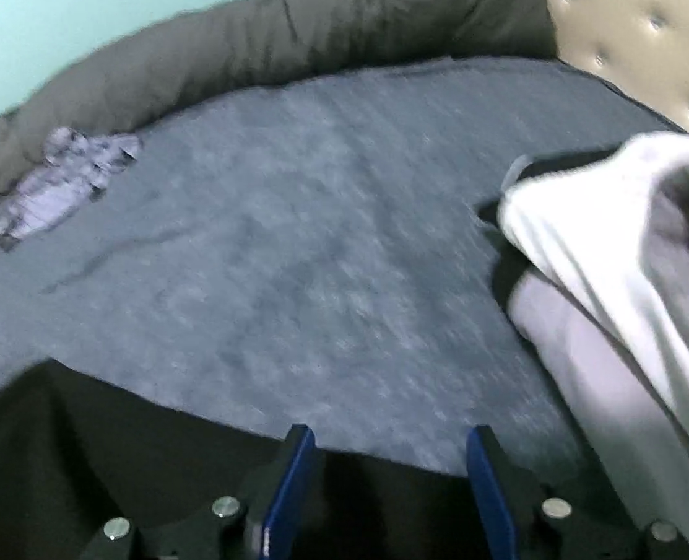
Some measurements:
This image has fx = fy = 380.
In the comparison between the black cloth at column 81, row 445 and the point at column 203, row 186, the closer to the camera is the black cloth at column 81, row 445.
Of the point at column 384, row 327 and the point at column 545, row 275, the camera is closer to the point at column 545, row 275.
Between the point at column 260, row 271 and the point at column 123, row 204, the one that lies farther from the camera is the point at column 123, row 204.
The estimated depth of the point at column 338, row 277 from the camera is 9.1 inches.
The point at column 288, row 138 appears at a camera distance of 15.3 inches.
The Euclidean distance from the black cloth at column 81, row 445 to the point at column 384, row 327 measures 7.4 inches.
